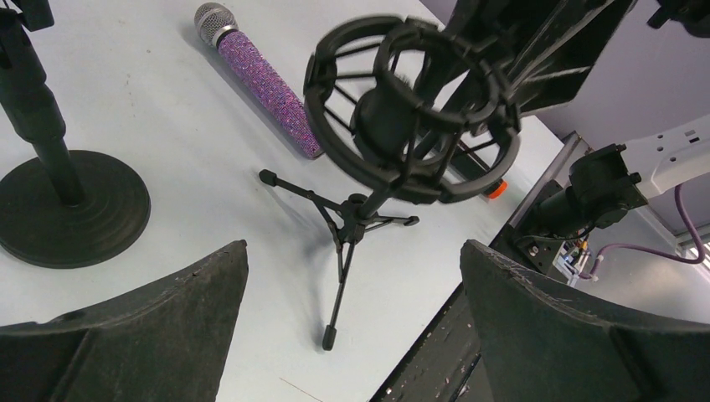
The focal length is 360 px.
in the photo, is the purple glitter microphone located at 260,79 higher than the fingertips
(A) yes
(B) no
A
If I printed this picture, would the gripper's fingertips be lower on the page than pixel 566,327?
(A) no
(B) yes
A
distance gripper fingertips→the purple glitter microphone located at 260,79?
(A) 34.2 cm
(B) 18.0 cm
A
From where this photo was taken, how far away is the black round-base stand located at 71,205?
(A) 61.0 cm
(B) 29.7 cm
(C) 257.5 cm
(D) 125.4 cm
B
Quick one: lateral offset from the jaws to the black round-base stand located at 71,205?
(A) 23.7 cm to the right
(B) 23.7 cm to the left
B
